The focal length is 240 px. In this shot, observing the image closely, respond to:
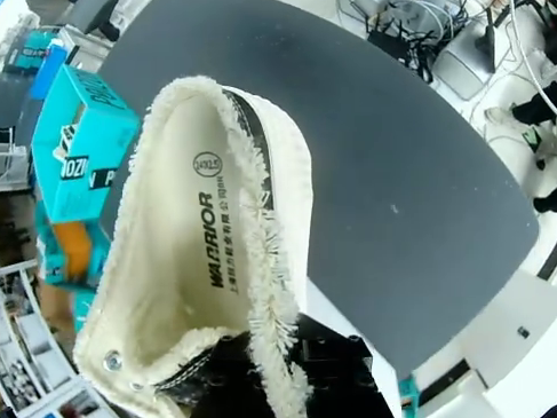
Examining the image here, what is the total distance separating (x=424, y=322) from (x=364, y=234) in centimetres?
19.1

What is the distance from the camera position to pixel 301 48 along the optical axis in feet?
1.193

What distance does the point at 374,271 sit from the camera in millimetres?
345

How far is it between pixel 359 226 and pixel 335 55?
0.293 metres

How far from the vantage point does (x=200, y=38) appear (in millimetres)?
421

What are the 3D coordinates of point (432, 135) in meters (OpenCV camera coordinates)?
(0.239, -0.121, 0.312)

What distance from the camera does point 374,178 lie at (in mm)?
342

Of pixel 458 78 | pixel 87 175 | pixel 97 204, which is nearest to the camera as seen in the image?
pixel 87 175

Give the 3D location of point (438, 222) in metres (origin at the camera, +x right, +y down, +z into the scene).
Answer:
(0.246, 0.016, 0.314)

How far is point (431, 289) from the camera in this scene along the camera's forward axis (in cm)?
31.7

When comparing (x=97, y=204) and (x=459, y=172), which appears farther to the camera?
(x=97, y=204)

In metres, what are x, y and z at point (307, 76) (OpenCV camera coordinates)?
(0.045, -0.225, 0.364)

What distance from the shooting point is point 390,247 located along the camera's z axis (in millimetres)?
337

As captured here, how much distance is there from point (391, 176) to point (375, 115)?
0.330 ft

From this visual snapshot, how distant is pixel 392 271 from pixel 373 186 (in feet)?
0.447

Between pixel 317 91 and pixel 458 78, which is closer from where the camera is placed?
pixel 317 91

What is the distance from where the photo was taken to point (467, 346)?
22.96 inches

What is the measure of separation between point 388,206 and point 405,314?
0.180 metres

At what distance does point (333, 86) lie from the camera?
0.353 m

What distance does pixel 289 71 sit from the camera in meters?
0.371

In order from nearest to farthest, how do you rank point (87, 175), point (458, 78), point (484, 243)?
point (484, 243) < point (87, 175) < point (458, 78)

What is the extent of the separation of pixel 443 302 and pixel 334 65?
43.5 cm

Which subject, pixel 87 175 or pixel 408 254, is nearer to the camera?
pixel 408 254
